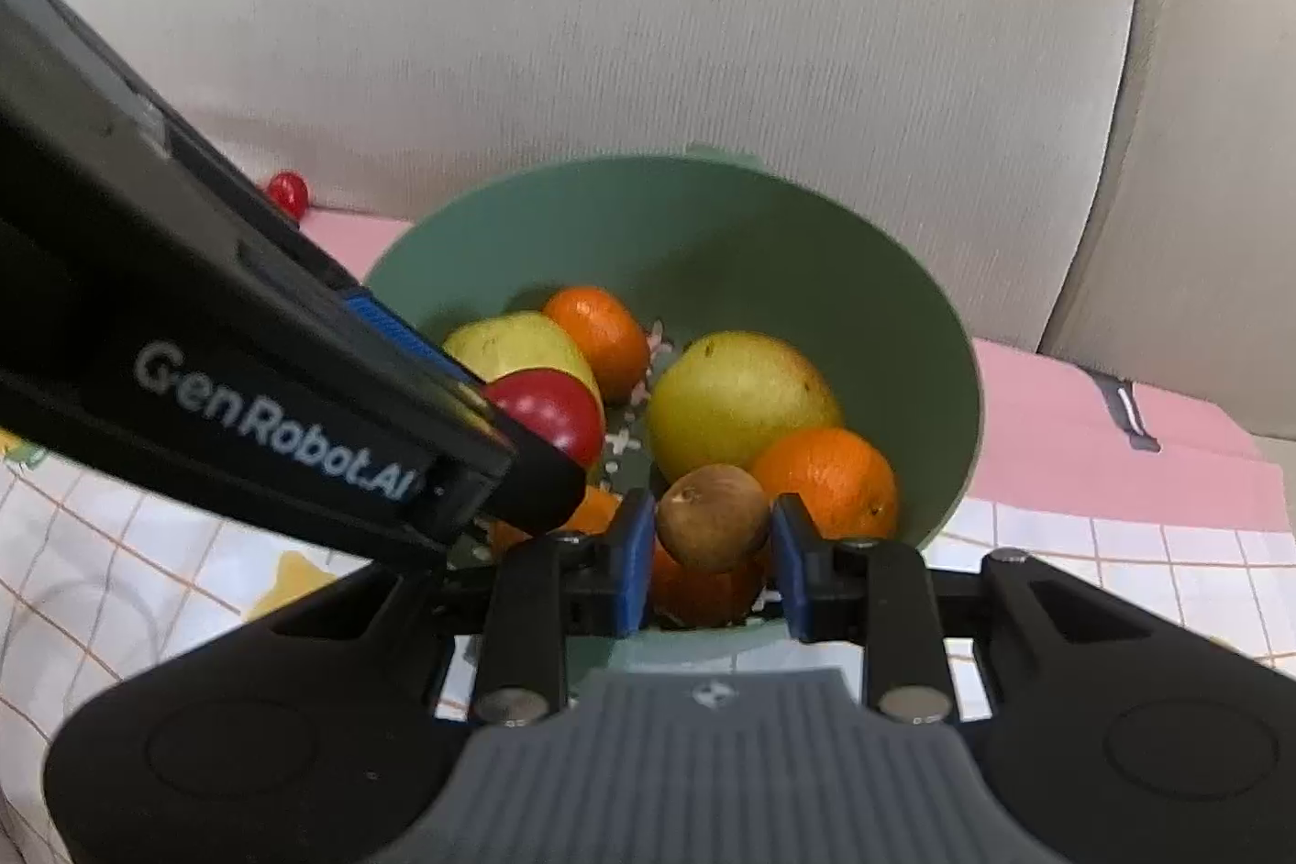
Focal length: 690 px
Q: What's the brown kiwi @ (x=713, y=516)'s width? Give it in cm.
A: About 2.4cm.
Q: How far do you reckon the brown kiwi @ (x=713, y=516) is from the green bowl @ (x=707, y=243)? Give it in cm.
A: ~17.3cm
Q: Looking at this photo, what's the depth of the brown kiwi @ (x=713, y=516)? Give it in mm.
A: I'd estimate 138mm.
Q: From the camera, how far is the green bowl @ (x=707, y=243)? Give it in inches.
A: It's 11.5in away.
